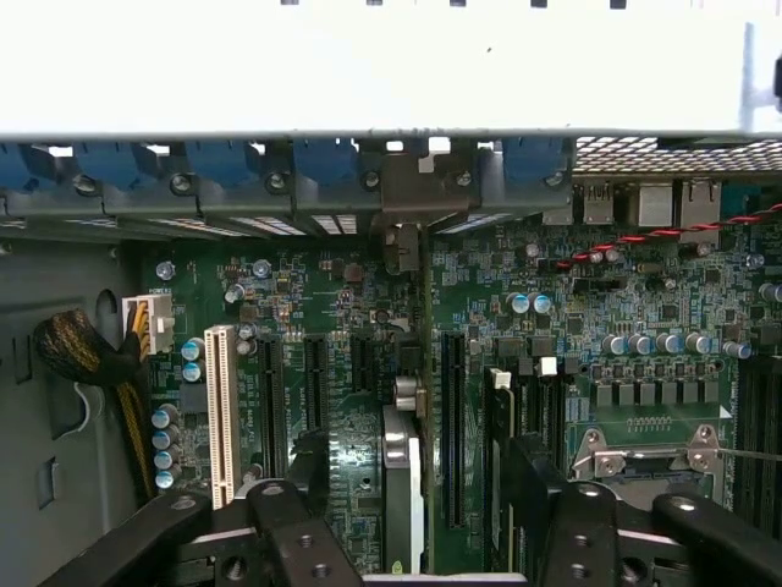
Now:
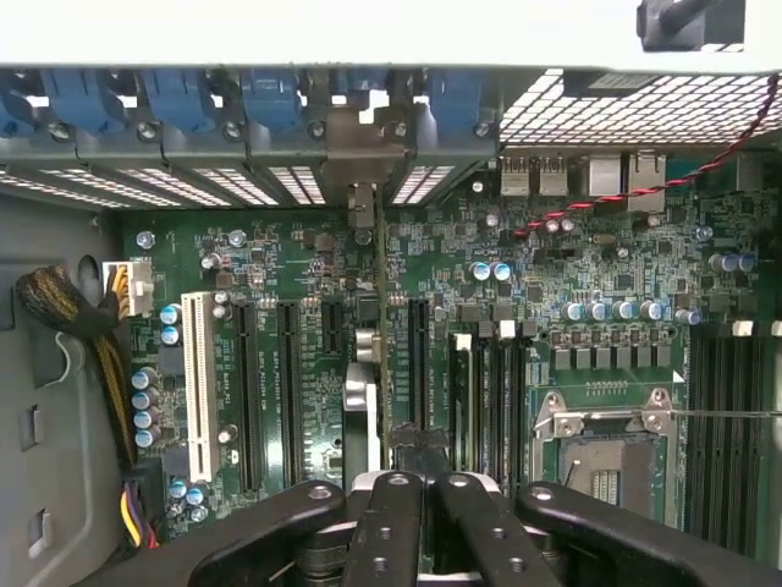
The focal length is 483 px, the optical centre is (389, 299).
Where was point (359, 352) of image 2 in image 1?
[400, 400]
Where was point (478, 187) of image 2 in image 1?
hidden
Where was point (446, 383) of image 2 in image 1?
[481, 419]
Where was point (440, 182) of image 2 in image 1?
[489, 221]
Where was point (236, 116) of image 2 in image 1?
[280, 165]
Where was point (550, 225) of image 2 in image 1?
[594, 255]
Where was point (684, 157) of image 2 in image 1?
[741, 184]
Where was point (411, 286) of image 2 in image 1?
[444, 318]
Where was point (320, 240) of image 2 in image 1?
[349, 270]
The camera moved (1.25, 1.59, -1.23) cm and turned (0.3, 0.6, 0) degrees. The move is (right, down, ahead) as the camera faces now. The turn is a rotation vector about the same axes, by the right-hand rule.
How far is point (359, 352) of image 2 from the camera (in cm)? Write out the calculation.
In image 1: (400, 400)
Lens distortion: small
Without the rotation = (400, 400) rotated by (-0.3, -0.6, 0) degrees = (395, 403)
Shift in y = 403 − 352 = 51 px
Pixels from centre = 403 − 299 = 104 px
Depth = (focal length × move down − pixels from centre × move ahead) ÷ shift = (483 × 1.59 − 104 × (-1.23)) ÷ 51 = (767.97 − (-127.92)) ÷ 51 = 895.89 ÷ 51 = 17.6 cm
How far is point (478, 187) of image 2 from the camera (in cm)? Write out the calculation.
In image 1: hidden, so can't triangulate
Depth ≈ 21.9 cm
